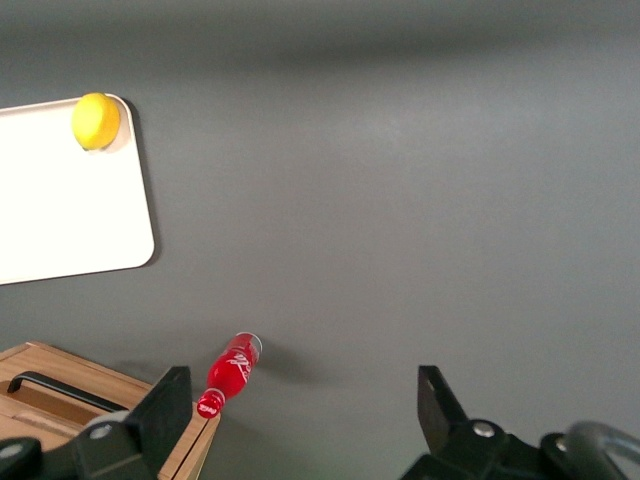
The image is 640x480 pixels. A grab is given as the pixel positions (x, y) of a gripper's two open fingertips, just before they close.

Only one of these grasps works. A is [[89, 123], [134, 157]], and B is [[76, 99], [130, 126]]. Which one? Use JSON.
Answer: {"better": "B", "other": "finger_hits_object"}

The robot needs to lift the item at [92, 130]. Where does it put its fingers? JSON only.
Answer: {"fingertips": [[72, 108], [125, 138]]}

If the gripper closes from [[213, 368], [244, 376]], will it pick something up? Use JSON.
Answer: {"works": false, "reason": "misses"}

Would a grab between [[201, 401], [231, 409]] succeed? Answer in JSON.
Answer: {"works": true}

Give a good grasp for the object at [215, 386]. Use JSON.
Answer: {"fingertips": [[204, 369], [229, 420]]}

